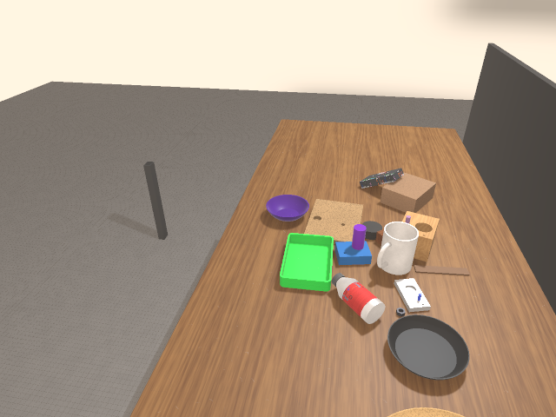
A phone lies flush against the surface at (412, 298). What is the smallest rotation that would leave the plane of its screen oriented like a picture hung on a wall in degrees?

About 90°.

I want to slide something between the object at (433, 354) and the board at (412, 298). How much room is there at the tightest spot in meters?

About 0.031 m.

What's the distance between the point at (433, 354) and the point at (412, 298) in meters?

About 0.133 m.

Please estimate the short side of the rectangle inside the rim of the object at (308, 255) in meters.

About 0.106 m.

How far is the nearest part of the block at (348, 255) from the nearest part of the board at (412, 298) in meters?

About 0.078 m.

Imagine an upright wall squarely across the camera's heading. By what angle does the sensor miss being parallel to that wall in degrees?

About 32°.

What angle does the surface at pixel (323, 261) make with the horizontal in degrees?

About 0°.

